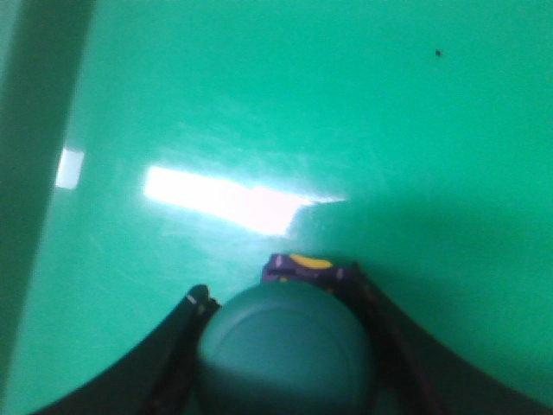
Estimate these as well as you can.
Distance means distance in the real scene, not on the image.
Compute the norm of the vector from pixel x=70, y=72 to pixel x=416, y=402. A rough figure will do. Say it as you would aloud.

eighteen centimetres

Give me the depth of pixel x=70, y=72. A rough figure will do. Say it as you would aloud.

eighteen centimetres

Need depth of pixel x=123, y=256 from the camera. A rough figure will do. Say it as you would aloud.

eighteen centimetres

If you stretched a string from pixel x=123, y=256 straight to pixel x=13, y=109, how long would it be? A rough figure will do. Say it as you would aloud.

seven centimetres

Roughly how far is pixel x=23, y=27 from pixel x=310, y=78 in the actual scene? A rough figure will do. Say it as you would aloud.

eleven centimetres

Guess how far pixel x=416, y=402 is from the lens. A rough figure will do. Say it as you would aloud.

seven centimetres

